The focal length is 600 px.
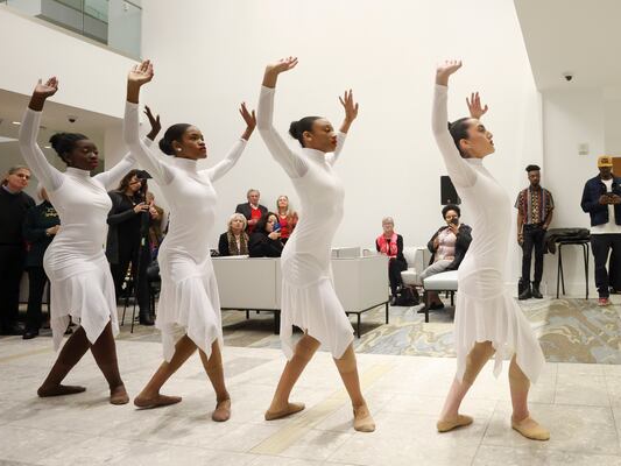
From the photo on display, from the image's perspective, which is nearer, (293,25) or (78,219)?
(78,219)

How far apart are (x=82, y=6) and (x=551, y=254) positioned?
304 inches

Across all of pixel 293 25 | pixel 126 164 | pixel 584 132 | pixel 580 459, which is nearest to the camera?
pixel 580 459

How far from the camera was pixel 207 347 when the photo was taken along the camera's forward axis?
2781 millimetres

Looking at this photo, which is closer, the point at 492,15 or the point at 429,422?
the point at 429,422

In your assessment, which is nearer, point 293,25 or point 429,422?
point 429,422

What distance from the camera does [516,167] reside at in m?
8.45

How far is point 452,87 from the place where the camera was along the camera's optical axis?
8.82 meters

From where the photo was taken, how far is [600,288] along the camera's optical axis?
6913 millimetres

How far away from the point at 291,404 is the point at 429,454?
0.83m

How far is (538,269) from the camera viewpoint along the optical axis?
791cm

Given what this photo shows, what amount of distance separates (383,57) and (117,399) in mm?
7349

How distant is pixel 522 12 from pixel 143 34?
7425 millimetres

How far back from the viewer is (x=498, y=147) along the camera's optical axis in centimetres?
849

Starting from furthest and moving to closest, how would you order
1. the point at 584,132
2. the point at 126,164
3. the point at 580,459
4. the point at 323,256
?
the point at 584,132 > the point at 126,164 > the point at 323,256 > the point at 580,459

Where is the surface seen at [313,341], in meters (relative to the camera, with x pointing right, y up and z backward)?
(0.02, -0.51, -2.81)

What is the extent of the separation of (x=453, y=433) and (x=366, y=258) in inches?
121

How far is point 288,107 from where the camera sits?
9.78 m

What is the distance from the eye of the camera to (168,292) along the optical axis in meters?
2.96

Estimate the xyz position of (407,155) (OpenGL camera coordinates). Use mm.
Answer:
(1452, 1164, -9089)

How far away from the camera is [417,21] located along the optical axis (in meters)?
9.03

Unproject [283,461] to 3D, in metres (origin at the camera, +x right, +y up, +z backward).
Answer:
(-0.10, -0.86, -2.26)

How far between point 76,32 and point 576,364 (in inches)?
322
